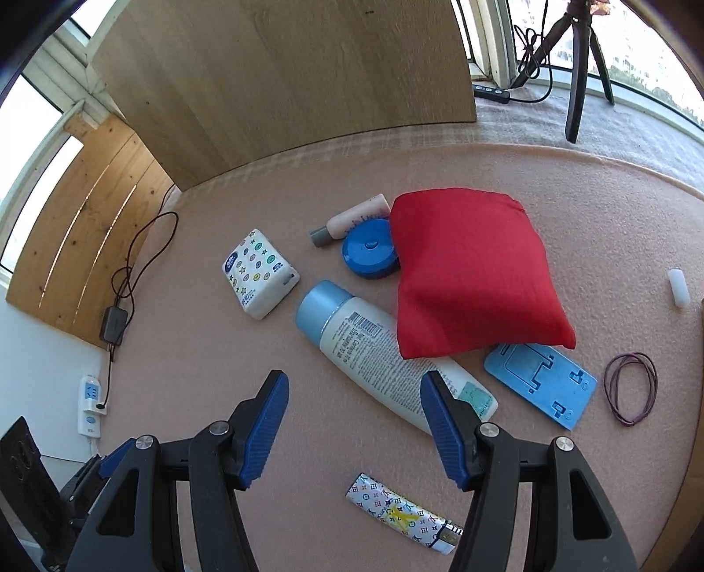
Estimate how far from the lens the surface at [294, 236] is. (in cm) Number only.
25.4
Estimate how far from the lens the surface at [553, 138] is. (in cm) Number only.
18.5
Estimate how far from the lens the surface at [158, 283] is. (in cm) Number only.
34.4
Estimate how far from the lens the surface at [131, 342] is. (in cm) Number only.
32.8
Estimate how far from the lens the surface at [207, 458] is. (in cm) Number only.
5.7
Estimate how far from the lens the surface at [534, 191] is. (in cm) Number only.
17.7
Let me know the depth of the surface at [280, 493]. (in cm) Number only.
16.7
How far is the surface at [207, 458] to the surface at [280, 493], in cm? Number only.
15.1
